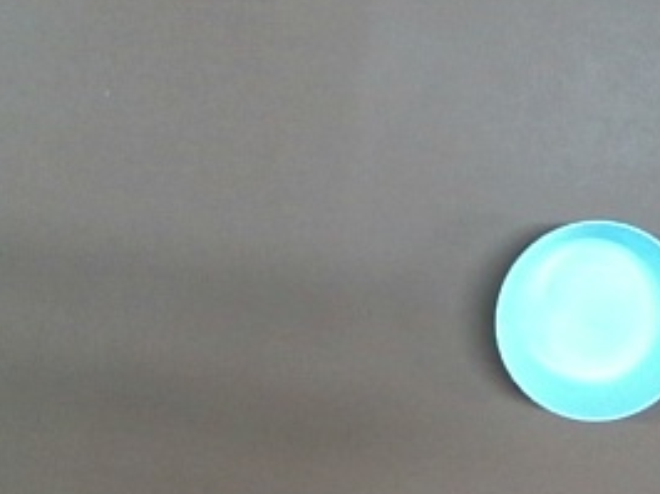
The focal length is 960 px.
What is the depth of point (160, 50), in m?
0.596
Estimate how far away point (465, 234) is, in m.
0.610
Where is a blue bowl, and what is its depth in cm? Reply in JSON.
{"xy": [596, 318], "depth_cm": 60.7}
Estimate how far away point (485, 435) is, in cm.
62.6
